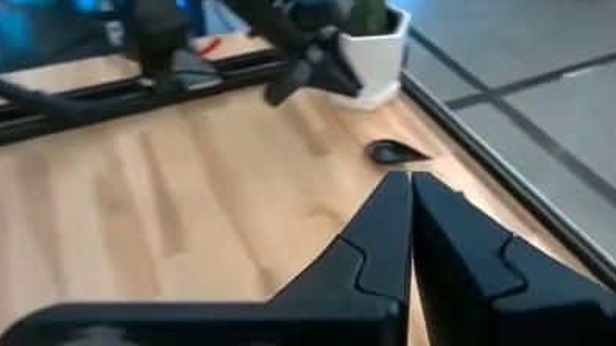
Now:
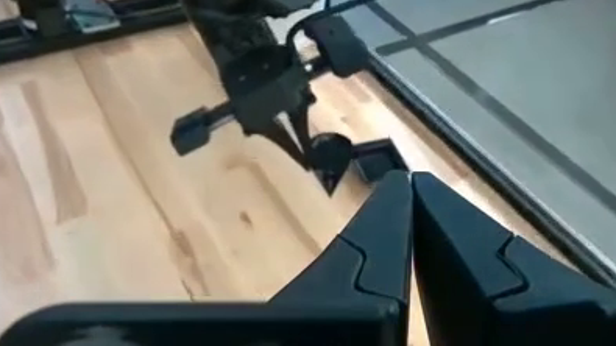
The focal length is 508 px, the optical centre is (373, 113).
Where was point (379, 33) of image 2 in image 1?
[452, 87]
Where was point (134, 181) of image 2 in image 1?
[228, 222]
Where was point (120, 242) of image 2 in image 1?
[215, 276]
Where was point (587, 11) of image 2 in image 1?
out of view
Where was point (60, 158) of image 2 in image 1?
[167, 199]
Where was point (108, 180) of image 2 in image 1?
[206, 220]
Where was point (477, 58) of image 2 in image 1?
[553, 112]
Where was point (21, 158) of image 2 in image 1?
[136, 198]
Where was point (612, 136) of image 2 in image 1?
out of view
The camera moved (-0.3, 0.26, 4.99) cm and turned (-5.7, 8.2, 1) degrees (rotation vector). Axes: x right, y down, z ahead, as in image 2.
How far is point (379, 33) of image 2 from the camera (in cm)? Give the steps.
Same point in image 1: (452, 87)
Lens distortion: small
Corrected for the turn = (452, 87) rotated by (5.7, -8.2, -1) degrees = (378, 36)
Disparity in y = 36 - 33 = 3 px, too small to triangulate
Depth ≈ 249.6 cm
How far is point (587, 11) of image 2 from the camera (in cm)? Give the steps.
Same point in image 1: out of view, so can't triangulate
Depth ≈ 301.1 cm
